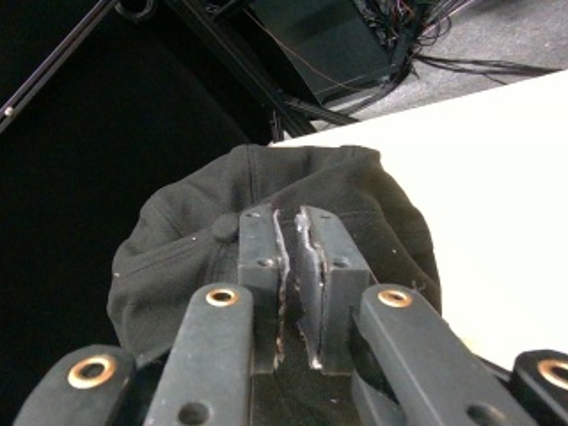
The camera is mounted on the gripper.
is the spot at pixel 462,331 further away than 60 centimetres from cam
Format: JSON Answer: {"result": false}
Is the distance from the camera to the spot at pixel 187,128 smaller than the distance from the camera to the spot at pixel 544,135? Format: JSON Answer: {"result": false}
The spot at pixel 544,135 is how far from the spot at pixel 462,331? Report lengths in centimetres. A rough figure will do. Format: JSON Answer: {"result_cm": 22}
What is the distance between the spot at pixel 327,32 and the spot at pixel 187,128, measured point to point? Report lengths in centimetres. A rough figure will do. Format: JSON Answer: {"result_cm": 72}
